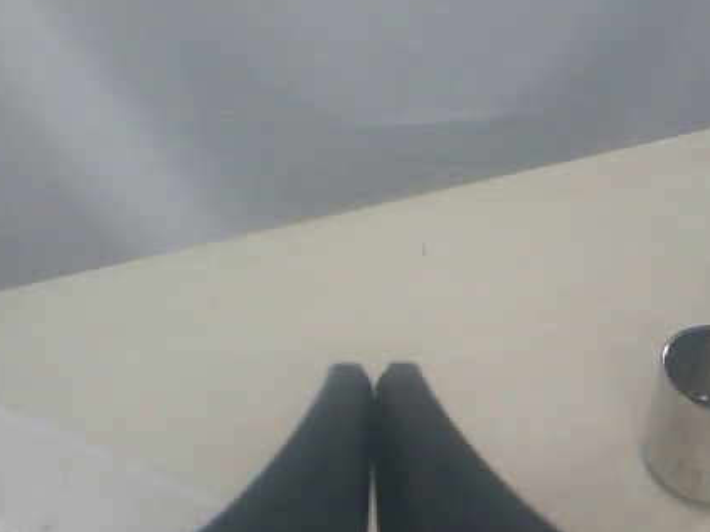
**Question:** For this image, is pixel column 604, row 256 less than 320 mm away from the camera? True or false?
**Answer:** False.

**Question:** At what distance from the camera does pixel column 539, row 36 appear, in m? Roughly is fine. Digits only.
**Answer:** 0.97

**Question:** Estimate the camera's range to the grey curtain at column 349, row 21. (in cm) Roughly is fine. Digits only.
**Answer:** 90

